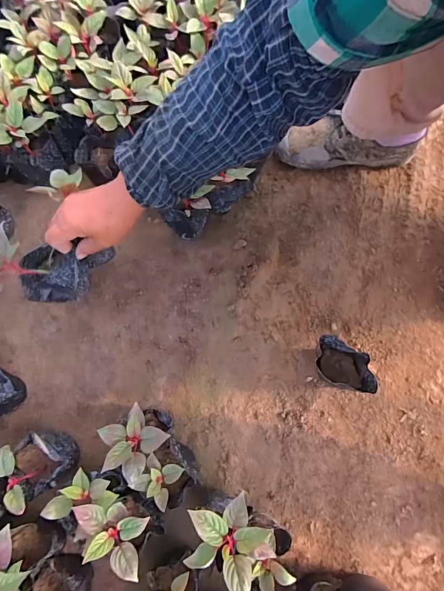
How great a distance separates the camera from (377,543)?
1.467 feet

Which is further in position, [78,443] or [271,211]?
[271,211]

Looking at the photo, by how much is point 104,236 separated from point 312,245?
0.353m

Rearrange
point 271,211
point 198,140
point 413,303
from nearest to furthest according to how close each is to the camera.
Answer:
point 198,140 < point 413,303 < point 271,211

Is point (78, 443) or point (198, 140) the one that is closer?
point (198, 140)

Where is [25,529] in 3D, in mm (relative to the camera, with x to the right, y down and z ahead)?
(-260, 310, 420)

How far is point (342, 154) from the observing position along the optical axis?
0.600m

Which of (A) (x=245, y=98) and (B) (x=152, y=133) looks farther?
(B) (x=152, y=133)

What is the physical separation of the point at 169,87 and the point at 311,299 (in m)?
0.421

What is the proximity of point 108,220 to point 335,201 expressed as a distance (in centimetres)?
41.3

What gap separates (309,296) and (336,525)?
1.119 feet

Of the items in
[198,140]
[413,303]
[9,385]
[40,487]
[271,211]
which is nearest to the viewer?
[198,140]

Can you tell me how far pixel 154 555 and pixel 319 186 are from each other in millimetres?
649

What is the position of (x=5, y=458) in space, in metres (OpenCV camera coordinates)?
(-0.253, 0.191, 0.374)

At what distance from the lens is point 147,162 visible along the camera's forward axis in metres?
0.371

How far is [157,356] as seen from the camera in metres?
0.528

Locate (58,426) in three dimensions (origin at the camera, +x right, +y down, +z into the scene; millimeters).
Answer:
(-253, 203, 499)

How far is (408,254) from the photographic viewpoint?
0.578m

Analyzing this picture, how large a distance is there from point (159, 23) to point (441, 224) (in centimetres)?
61.4

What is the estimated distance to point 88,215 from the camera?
398 mm

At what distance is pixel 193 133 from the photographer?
1.135ft

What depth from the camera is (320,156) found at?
60.7 cm

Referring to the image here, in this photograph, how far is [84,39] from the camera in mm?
605
